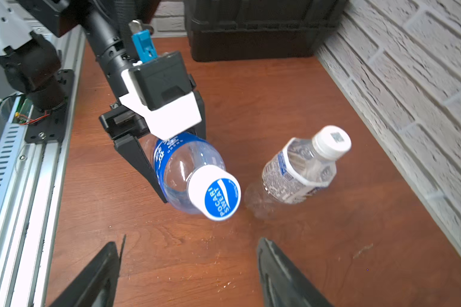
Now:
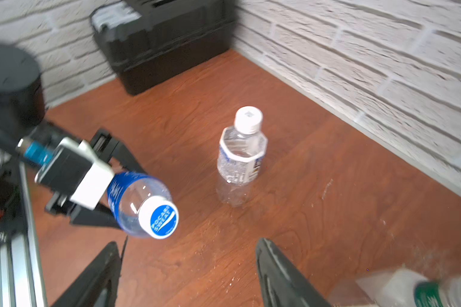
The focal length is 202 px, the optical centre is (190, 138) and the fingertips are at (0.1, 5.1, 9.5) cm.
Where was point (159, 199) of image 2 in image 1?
[222, 172]
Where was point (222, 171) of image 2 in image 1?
[267, 179]
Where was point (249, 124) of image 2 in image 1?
[332, 148]
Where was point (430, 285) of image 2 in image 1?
out of view
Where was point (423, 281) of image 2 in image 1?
out of view
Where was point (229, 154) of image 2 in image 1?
[288, 168]
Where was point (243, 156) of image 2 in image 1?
[302, 177]
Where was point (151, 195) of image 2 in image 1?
[211, 164]
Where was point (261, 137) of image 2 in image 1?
[328, 167]
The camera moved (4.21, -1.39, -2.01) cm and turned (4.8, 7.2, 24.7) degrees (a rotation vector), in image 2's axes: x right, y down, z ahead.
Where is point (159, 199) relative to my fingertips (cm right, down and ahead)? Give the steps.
In image 1: (222, 172)
Lens distortion: small
Corrected for the turn = (222, 172) rotated by (-4.8, -7.2, -24.7) degrees = (212, 177)
Shift in x = 212 - 159 = 53 px
Pixels from centre = 212 - 190 = 22 px
Depth = (focal length * move right - pixels from centre * move ahead) / shift = (202 * 4.21 - 22 * (-2.01)) / 53 = (850.42 - (-44.22)) / 53 = 894.64 / 53 = 16.9 cm
Right of the camera ~ -2.6 cm
Down from the camera ~ 4.8 cm
Offset = (right, down, depth) - fingertips = (-2.6, 4.8, 16.9) - (0.1, 5.1, 9.5) = (-2.7, -0.3, 7.4) cm
Between the fingers? no
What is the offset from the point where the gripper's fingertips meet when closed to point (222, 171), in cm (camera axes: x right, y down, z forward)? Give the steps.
In image 1: (267, 179)
Lens distortion: small
Corrected for the turn = (267, 179) rotated by (-4.8, -7.2, -24.7) degrees = (254, 164)
Shift in x = 254 - 222 = 32 px
Pixels from centre = 254 - 190 = 64 px
Depth = (focal length * move right - pixels from centre * move ahead) / shift = (202 * 4.21 - 64 * (-2.01)) / 32 = (850.42 - (-128.64)) / 32 = 979.06 / 32 = 30.6 cm
Right of the camera ~ 4.9 cm
Down from the camera ~ 4.7 cm
Offset = (right, down, depth) - fingertips = (4.9, 4.7, 30.6) - (0.1, 5.1, 9.5) = (4.8, -0.4, 21.1) cm
Between the fingers? no
